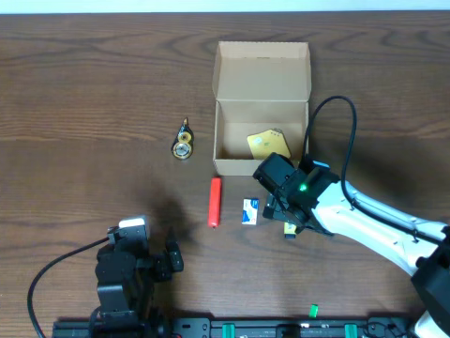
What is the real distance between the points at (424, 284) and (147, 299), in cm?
43.3
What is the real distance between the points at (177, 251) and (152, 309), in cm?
10.4
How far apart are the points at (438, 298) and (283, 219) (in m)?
0.385
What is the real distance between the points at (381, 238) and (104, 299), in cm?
38.2
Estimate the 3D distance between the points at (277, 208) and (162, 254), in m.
0.217
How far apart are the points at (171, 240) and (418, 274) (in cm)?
44.9
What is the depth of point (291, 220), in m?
0.779
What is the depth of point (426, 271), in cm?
43.5
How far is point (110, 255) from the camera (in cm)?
63.1
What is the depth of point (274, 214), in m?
0.780
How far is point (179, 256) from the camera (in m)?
0.753
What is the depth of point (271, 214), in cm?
80.7
